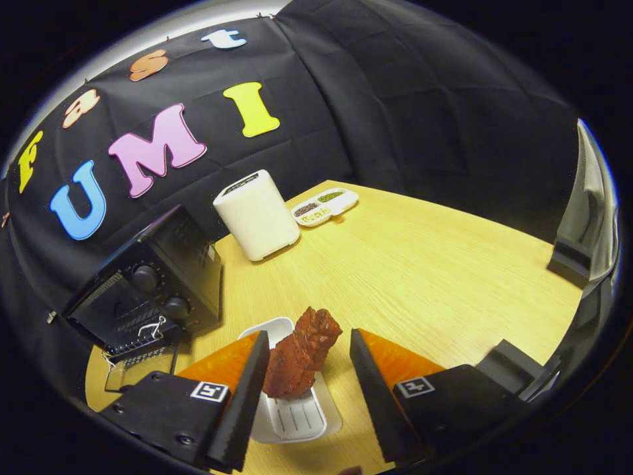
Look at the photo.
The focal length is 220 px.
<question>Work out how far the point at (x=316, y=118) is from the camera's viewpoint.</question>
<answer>roughly 0.852 m</answer>
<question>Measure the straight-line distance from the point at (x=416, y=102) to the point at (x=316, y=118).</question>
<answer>roughly 0.464 m</answer>
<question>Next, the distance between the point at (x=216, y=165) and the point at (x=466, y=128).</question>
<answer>roughly 0.897 m</answer>
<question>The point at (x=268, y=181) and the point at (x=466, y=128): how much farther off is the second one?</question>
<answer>roughly 0.085 m</answer>
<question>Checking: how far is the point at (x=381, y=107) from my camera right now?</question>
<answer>roughly 0.724 m</answer>
